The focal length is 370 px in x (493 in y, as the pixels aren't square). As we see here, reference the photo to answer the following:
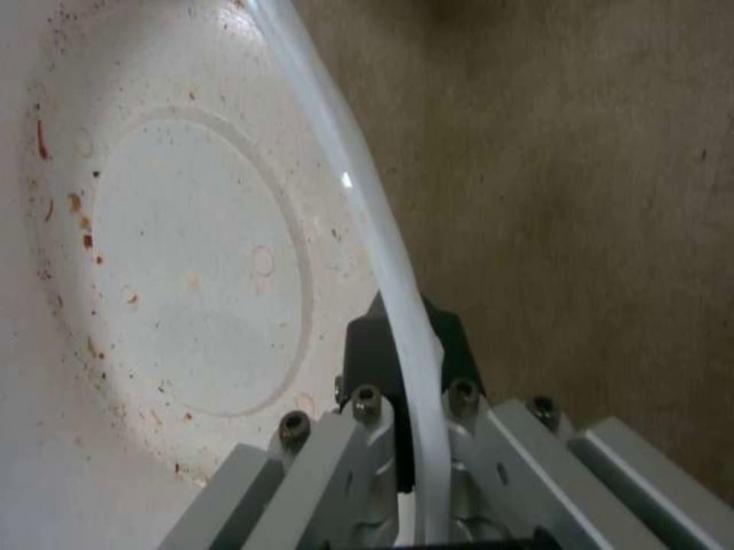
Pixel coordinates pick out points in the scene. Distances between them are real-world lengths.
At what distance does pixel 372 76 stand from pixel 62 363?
0.657 m

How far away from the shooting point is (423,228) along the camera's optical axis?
73.5 centimetres

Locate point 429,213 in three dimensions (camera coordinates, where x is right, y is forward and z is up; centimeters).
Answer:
(12.3, 72.8, 9.2)

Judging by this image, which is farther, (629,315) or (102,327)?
(629,315)

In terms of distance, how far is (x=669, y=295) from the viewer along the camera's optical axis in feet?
2.037

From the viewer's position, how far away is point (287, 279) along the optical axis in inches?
5.90

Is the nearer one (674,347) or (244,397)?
(244,397)

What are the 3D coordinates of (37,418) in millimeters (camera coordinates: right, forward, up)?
(-157, 175, -51)

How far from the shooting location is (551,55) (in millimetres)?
629

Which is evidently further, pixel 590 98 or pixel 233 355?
pixel 590 98

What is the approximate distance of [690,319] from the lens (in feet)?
2.025

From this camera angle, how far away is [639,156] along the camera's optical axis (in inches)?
23.98

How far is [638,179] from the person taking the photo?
61.4cm

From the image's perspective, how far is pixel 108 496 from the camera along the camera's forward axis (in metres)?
0.184

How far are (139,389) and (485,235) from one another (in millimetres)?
622

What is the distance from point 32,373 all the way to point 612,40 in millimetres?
773

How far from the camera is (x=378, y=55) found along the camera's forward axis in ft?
2.361

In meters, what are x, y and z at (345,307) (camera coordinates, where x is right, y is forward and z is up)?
(-0.008, 0.144, -0.009)

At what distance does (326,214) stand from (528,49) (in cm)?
64.3

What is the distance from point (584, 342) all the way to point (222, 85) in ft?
2.337
